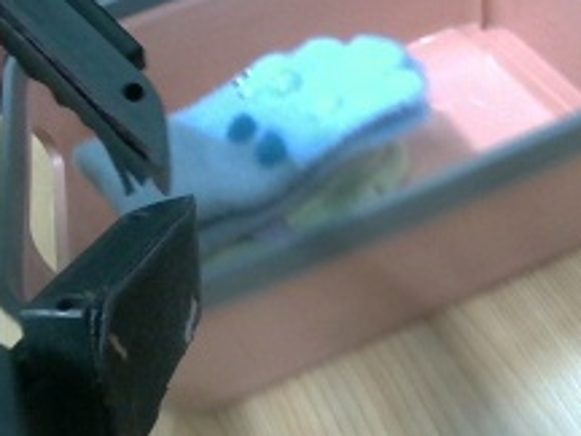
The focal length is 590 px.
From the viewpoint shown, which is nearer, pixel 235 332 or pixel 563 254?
pixel 235 332

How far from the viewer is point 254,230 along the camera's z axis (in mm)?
222

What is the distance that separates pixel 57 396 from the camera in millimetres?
66

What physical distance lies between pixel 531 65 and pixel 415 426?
8.28 inches

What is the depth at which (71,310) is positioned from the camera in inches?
2.51

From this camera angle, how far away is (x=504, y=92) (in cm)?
30.5

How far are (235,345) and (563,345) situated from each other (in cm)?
12.3

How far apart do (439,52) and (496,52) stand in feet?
0.108

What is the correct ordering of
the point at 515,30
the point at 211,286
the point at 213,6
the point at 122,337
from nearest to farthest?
1. the point at 122,337
2. the point at 211,286
3. the point at 213,6
4. the point at 515,30

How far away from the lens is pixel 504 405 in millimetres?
207

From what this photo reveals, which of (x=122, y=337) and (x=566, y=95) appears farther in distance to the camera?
(x=566, y=95)

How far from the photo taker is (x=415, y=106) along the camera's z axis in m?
0.213

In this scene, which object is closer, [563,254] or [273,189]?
[273,189]

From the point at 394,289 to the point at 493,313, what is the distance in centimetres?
5.1

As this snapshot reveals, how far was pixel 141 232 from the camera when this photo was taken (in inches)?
3.24

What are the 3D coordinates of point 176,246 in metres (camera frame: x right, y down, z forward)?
(-0.016, 0.004, 0.084)

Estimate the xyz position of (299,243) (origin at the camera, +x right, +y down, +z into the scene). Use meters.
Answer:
(0.003, 0.007, 0.169)

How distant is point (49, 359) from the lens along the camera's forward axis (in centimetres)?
6.5

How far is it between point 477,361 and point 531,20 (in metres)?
0.198

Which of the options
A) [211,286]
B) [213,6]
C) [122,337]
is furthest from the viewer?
[213,6]

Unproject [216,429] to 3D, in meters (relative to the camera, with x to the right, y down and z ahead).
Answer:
(-0.028, 0.082, 0.232)

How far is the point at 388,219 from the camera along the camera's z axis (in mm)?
171

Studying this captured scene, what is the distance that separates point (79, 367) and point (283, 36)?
28.9 cm
